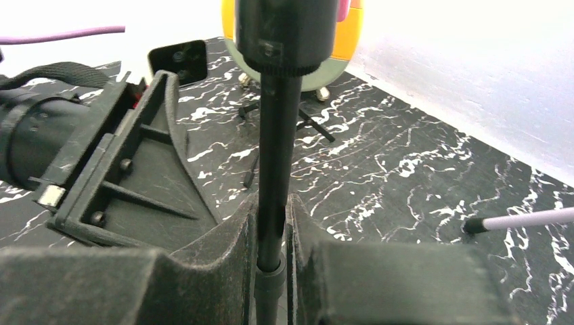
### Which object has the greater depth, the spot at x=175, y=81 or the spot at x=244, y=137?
the spot at x=244, y=137

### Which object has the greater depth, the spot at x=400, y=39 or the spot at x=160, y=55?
the spot at x=400, y=39

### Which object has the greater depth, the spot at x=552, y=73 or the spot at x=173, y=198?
the spot at x=552, y=73

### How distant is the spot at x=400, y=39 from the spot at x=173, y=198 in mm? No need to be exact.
about 577 mm

